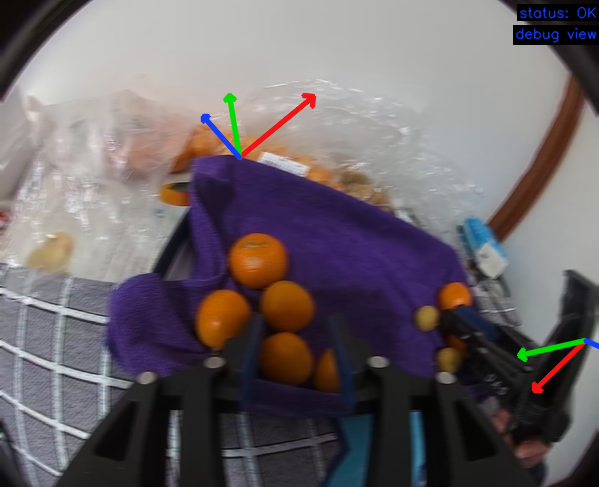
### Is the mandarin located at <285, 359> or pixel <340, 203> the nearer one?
the mandarin located at <285, 359>

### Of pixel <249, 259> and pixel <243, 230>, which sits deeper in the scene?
pixel <243, 230>

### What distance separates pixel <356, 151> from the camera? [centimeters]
29.5 centimeters

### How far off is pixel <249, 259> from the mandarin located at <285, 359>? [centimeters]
6.8 centimeters

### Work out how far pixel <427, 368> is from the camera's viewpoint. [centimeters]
17.3 centimeters

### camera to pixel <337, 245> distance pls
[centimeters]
23.2 centimeters

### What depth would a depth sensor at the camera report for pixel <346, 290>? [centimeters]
19.8 centimeters

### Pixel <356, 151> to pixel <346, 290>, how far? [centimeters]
20.8 centimeters

